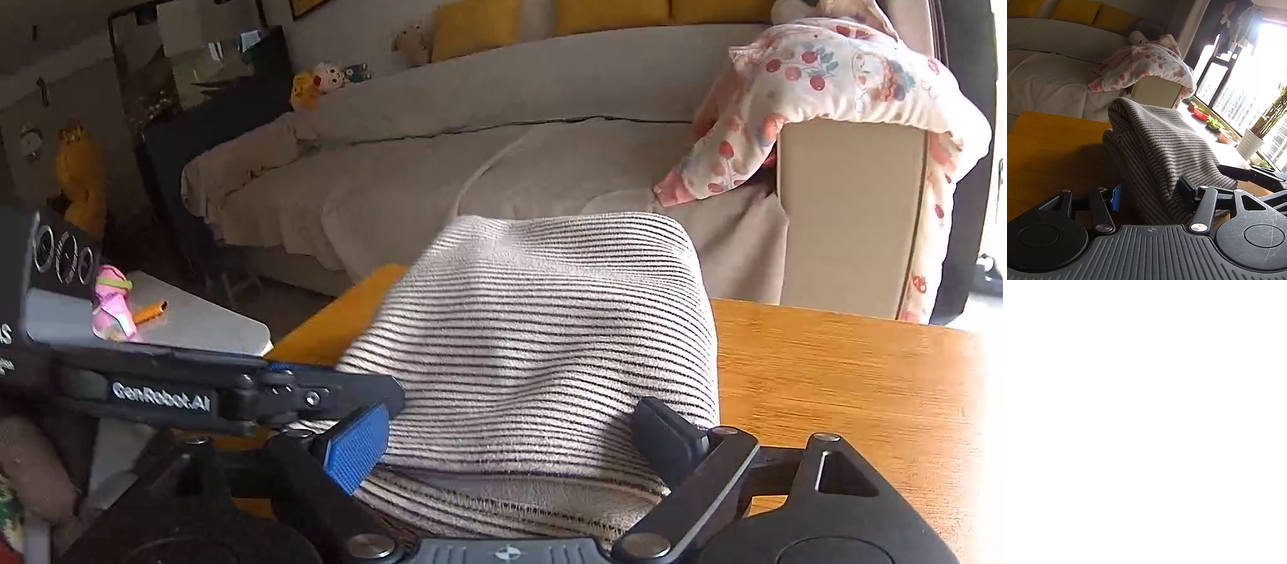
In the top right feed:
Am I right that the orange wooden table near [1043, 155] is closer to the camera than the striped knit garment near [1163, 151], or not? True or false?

false

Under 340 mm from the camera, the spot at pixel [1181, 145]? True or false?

true

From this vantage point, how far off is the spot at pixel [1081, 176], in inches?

7.0 in

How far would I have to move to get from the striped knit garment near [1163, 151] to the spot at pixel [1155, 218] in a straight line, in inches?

2.4 in

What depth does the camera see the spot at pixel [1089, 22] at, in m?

0.996 m

